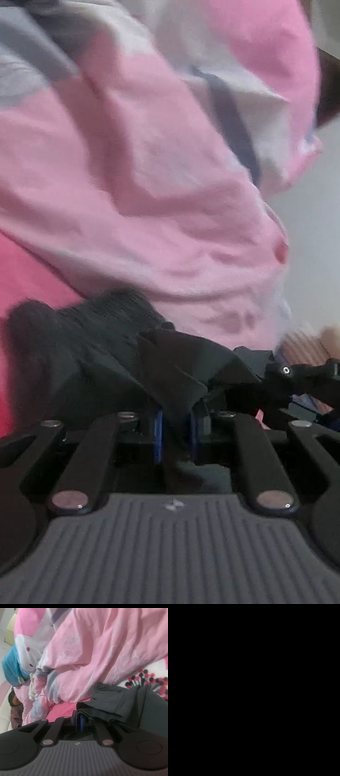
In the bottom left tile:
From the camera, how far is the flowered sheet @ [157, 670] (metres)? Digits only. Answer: 0.16
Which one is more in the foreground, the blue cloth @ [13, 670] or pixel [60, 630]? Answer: pixel [60, 630]
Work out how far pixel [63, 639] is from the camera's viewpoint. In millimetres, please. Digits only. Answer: 283
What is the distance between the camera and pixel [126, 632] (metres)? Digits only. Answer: 0.17
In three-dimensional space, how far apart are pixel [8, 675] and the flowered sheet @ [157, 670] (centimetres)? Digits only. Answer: 77
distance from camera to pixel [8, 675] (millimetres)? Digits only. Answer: 554
